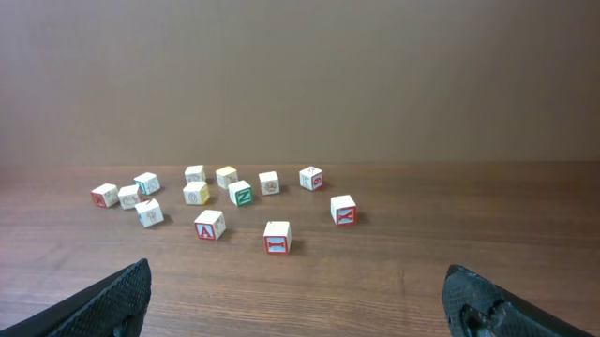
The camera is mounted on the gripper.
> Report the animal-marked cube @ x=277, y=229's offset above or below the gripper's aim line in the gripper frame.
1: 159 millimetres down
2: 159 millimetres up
1
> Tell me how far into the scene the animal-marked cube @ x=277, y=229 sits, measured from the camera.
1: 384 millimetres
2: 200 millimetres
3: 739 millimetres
1
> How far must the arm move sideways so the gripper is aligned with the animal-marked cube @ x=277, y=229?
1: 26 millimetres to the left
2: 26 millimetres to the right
1
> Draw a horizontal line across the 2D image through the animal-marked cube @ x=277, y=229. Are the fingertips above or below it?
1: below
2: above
1
